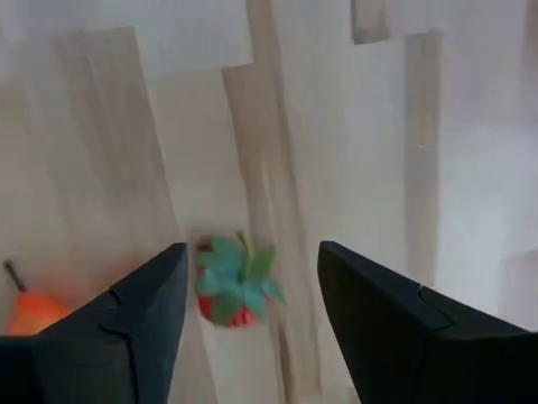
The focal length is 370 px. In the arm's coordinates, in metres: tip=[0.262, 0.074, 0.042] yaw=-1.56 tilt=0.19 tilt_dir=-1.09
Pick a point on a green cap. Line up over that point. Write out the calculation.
Green cap: at (231, 287)
Spot straight below the gripper: (229, 208)
Error right in the picture ≈ -0.002 m
Error up in the picture ≈ -0.032 m
Picture right, in the arm's axes = (cos(yaw), sin(yaw)) = (cos(-1.56), sin(-1.56)) = (0.011, -1.000)
Picture up, in the arm's axes = (-sin(yaw), cos(yaw)) = (1.000, 0.011)
Move = error right * picture right + error up * picture up = -0.002 * (0.011, -1.000) + (-0.032) * (1.000, 0.011) = (-0.032, 0.002) m
Goal = tip + move = (0.262, 0.074) + (-0.032, 0.002) = (0.230, 0.076) m
Length of the move = sqrt((-0.032)^2 + 0.002^2) = 0.032 m
Lined up before moving (within 0.02 m)? 0.032 >= 0.02, so no
